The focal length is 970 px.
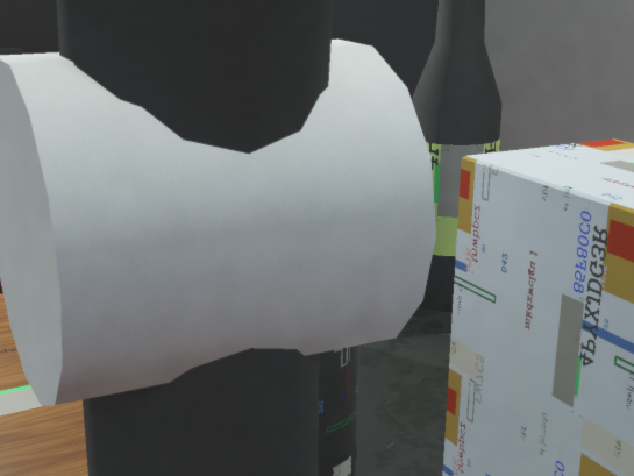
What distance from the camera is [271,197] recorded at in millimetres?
223

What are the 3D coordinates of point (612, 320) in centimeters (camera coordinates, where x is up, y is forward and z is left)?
(-2.1, 24.5, -7.4)

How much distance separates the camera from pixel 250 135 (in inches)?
8.70

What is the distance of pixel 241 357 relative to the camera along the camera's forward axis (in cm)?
23.9

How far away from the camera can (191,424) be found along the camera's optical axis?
241 mm

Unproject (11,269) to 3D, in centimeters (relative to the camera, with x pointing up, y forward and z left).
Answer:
(-0.8, 25.6, 8.1)

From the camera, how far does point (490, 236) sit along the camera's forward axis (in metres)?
0.285

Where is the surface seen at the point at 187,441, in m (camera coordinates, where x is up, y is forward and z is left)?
(-0.051, 0.242, 0.033)

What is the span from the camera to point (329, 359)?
0.410 meters

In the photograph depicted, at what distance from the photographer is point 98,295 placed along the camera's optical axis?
0.678 feet

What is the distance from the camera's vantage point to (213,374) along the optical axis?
0.238 m

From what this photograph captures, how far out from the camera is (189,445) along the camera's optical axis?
24.3cm
